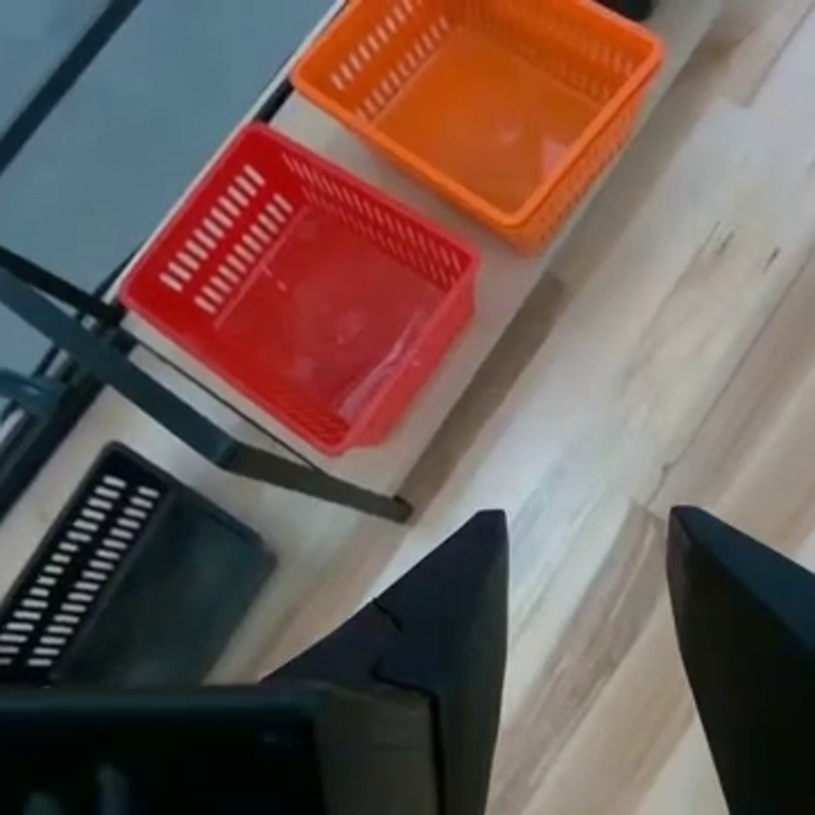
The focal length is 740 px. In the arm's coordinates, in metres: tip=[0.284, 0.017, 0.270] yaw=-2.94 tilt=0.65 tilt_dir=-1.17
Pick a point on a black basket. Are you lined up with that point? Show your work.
Black basket: at (146, 573)
Spot straight below the gripper: (622, 608)
Offset right in the picture: about -0.278 m
Offset up in the picture: about 0.020 m
Picture right, in the arm's axes = (cos(yaw), sin(yaw)) = (cos(-2.94), sin(-2.94)) = (-0.980, -0.200)
Picture up, in the arm's axes = (-sin(yaw), cos(yaw)) = (0.200, -0.980)
Move = offset right * picture right + offset up * picture up = -0.278 * (-0.980, -0.200) + 0.020 * (0.200, -0.980) = (0.276, 0.036) m
Target = tip + move = (0.284, 0.017) + (0.276, 0.036) = (0.560, 0.053) m
Distance to move = sqrt(0.276^2 + 0.036^2) = 0.278 m
Lined up (within 0.02 m)? 0.278 >= 0.02, so no
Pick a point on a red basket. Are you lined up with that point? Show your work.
Red basket: at (297, 279)
Spot straight below the gripper: (622, 608)
Offset right in the picture: about -0.171 m
Offset up in the picture: about 0.177 m
Picture right, in the arm's axes = (cos(yaw), sin(yaw)) = (cos(-2.94), sin(-2.94)) = (-0.980, -0.200)
Picture up, in the arm's axes = (-sin(yaw), cos(yaw)) = (0.200, -0.980)
Move = offset right * picture right + offset up * picture up = -0.171 * (-0.980, -0.200) + 0.177 * (0.200, -0.980) = (0.203, -0.139) m
Target = tip + move = (0.284, 0.017) + (0.203, -0.139) = (0.487, -0.122) m
Distance to move = sqrt(0.203^2 + (-0.139)^2) = 0.246 m
Lined up (within 0.02 m)? 0.246 >= 0.02, so no
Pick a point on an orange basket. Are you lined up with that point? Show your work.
Orange basket: at (490, 89)
Spot straight below the gripper: (622, 608)
Offset right in the picture: about -0.060 m
Offset up in the picture: about 0.279 m
Picture right, in the arm's axes = (cos(yaw), sin(yaw)) = (cos(-2.94), sin(-2.94)) = (-0.980, -0.200)
Picture up, in the arm's axes = (-sin(yaw), cos(yaw)) = (0.200, -0.980)
Move = offset right * picture right + offset up * picture up = -0.060 * (-0.980, -0.200) + 0.279 * (0.200, -0.980) = (0.115, -0.261) m
Target = tip + move = (0.284, 0.017) + (0.115, -0.261) = (0.399, -0.244) m
Distance to move = sqrt(0.115^2 + (-0.261)^2) = 0.285 m
Lined up (within 0.02 m)? 0.285 >= 0.02, so no
